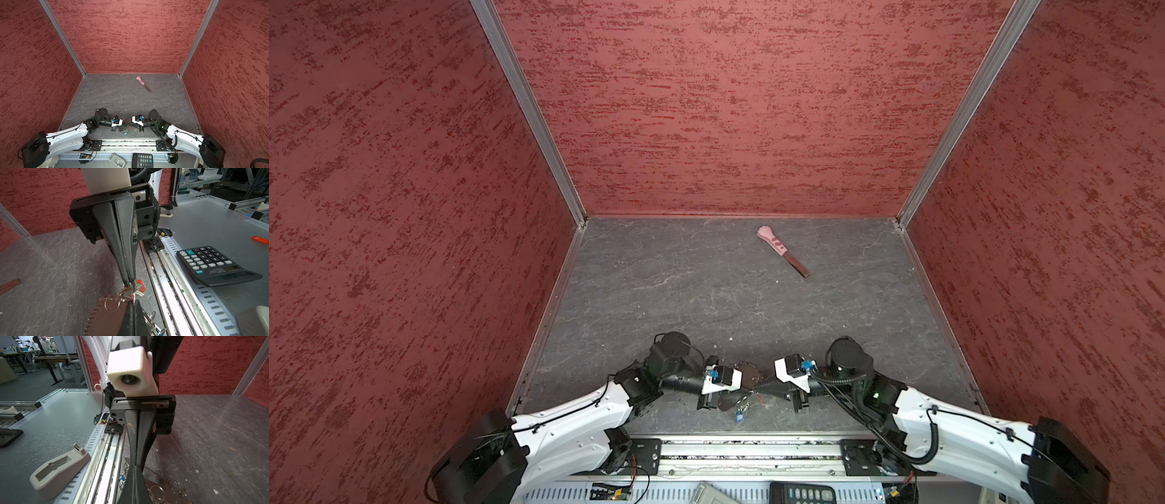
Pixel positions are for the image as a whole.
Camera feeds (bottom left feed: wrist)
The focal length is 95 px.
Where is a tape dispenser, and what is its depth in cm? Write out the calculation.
Location: (58, 469)
Edges: (50, 460), (71, 480)
Size in the image = √((71 − 50)² + (480 − 460)²) = 29 px
True size ≈ 7.0 cm
Distance from the camera = focal length × true size / size in the image = 95 × 7.0 / 29 = 22.9 cm
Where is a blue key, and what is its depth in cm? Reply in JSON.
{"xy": [121, 479], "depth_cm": 24.9}
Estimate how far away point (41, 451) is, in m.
0.313
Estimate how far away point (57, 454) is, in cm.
30.2
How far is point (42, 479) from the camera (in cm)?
20.1
